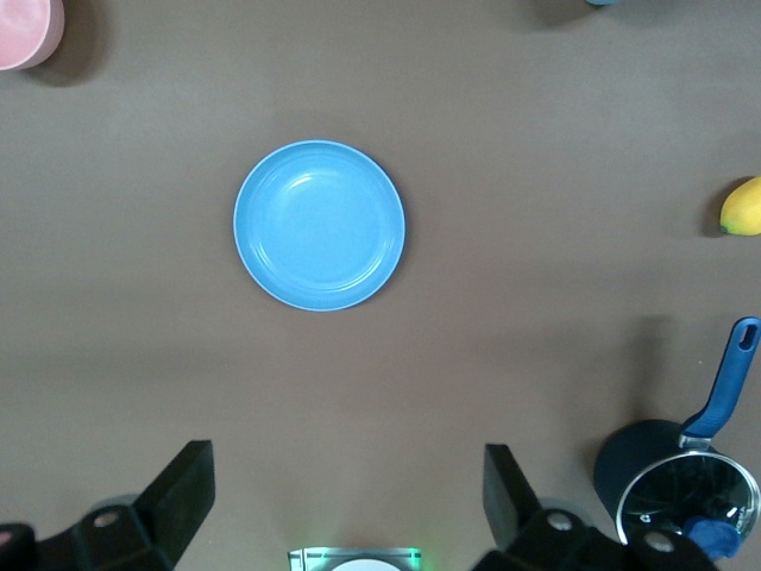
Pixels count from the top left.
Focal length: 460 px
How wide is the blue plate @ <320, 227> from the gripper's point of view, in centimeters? Approximately 20.2cm.
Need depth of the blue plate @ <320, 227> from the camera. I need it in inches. The camera is 21.7in from the blue plate @ <320, 227>.
